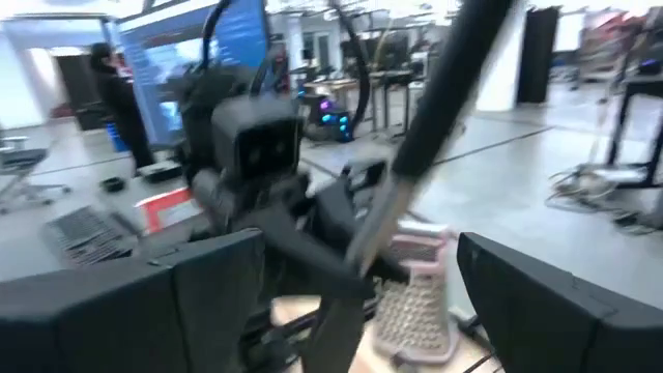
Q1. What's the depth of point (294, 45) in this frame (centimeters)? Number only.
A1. 503.8

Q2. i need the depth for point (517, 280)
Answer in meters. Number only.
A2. 0.078

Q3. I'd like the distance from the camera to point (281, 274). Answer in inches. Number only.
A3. 7.7

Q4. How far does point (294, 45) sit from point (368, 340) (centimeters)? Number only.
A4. 504.3

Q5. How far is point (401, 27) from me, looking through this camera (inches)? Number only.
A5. 194.1

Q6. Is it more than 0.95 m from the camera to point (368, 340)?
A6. no

